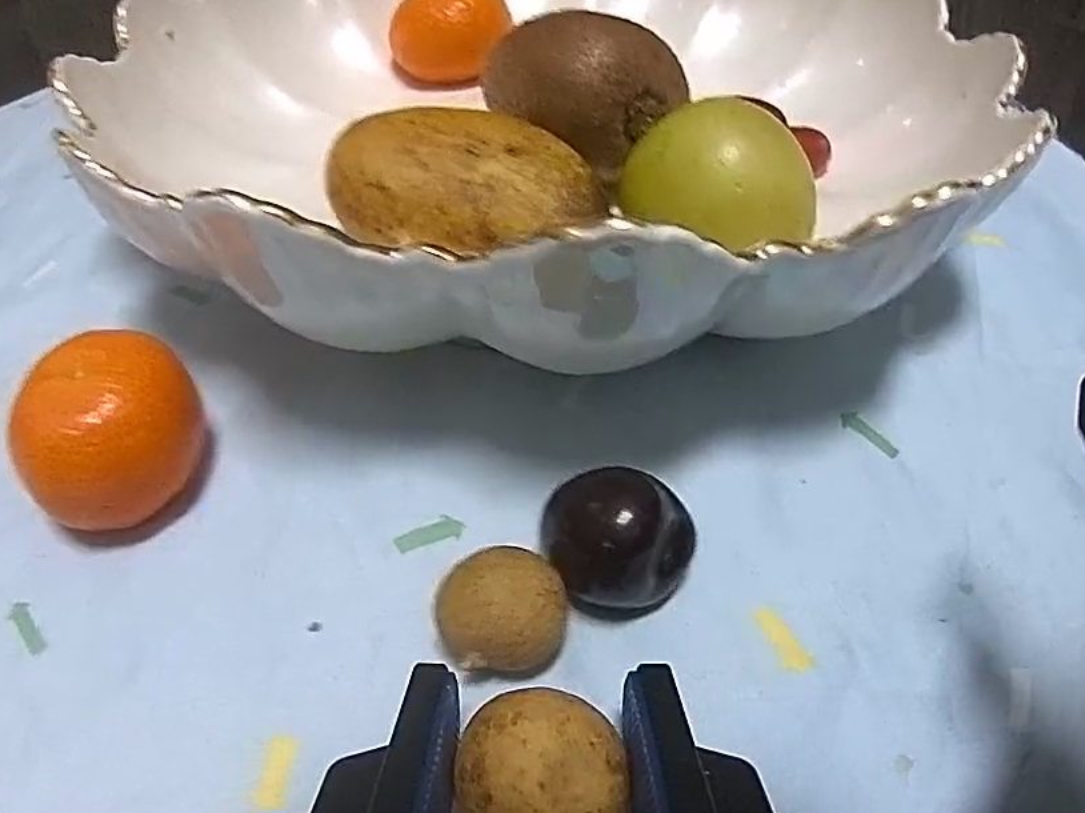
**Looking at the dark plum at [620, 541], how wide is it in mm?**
roughly 25 mm

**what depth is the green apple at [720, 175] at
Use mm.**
roughly 170 mm

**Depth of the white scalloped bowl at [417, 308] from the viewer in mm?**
roughly 143 mm

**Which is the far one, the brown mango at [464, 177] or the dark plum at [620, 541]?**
the brown mango

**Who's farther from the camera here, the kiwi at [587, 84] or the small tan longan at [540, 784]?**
the kiwi

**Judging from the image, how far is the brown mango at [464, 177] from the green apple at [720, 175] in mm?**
roughly 59 mm

